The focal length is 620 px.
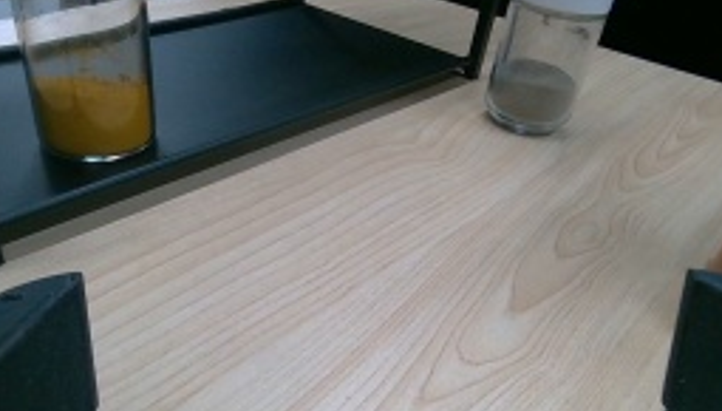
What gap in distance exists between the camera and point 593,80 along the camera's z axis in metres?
0.589

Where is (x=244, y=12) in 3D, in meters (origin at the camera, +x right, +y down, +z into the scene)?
(-0.106, -0.172, 0.563)

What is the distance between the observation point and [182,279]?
256mm

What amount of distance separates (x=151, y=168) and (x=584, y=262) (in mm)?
226

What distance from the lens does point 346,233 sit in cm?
30.9

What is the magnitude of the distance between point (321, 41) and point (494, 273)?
0.306 metres

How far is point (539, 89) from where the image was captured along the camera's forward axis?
0.432 metres

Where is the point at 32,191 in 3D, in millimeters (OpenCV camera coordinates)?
(-159, -7, 287)

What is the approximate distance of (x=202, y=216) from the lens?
301 millimetres

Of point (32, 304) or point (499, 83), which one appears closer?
point (32, 304)

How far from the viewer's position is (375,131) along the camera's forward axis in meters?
0.427

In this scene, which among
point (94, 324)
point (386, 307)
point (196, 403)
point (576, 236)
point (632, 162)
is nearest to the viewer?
point (196, 403)

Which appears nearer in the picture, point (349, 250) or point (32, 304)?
point (32, 304)

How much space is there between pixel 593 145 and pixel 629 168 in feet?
0.111

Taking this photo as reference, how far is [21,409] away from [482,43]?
1.665 feet

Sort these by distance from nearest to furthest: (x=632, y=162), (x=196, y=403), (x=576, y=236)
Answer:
(x=196, y=403) < (x=576, y=236) < (x=632, y=162)

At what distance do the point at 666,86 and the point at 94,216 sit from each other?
52.1 cm

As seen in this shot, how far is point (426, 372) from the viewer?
0.764 feet

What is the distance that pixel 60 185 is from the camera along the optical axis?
29.5cm

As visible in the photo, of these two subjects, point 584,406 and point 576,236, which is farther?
point 576,236

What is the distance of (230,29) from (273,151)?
20.0 cm

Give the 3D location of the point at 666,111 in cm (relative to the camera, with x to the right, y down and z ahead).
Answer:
(25.1, -7.6, 53.6)

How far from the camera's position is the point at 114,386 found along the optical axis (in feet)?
0.654
